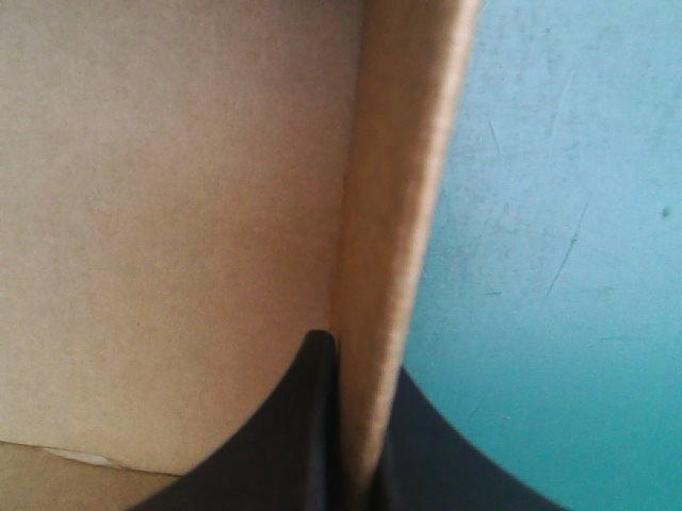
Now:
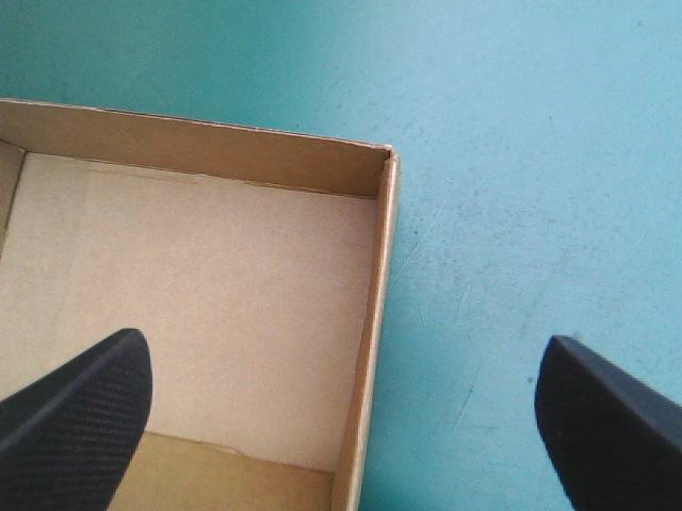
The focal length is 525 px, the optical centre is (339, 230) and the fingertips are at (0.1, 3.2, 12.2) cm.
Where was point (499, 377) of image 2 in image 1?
[617, 215]
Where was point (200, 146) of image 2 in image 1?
out of view
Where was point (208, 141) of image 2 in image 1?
out of view
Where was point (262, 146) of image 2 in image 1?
out of view
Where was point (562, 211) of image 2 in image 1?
out of view
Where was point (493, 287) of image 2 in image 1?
[612, 71]
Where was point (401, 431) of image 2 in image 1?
[468, 309]
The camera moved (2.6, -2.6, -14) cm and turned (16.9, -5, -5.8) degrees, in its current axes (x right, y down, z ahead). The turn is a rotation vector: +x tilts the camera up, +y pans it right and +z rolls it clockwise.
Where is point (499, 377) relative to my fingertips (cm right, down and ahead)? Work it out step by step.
Match in image 1: (617, 215)
Lens distortion: small
Without the rotation = (617, 215) rotated by (-16.9, 5, 5.8) degrees = (685, 411)
Parallax in x = 685 - 499 = 186 px
Pixels from centre = 685 - 339 = 346 px
Depth = (focal length * move right - pixels from centre * move ahead) / parallax = (525 * 2.6 - 346 * (-14)) / 186 = (1365 - (-4844)) / 186 = 6209 / 186 = 33.4 cm
Right of the camera = (x - centre x) * depth / focal length = (499 - 339) * 33.4 / 525 = 10.2 cm
Down from the camera = (y - centre y) * depth / focal length = (377 - 230) * 33.4 / 525 = 9.4 cm
Offset = (right, down, depth) - fingertips = (10.2, 9.4, 33.4) - (0.1, 3.2, 12.2) = (10.1, 6.2, 21.2) cm
Between the fingers? no
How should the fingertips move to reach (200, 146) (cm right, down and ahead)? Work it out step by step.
Match in image 1: out of view, so can't triangulate
Depth: about 30.4 cm
Right of the camera = (x - centre x) * depth / focal length = (200 - 339) * 30.4 / 525 = -8.0 cm
Down from the camera = (y - centre y) * depth / focal length = (146 - 230) * 30.4 / 525 = -4.9 cm
Offset = (right, down, depth) - fingertips = (-8.0, -4.9, 30.4) - (0.1, 3.2, 12.2) = (-8.1, -8.1, 18.2) cm
Between the fingers? no
